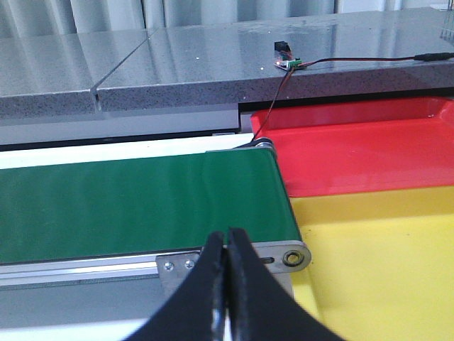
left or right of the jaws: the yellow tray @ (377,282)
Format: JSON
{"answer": "right"}
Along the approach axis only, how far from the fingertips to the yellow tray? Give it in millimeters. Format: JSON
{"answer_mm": 151}
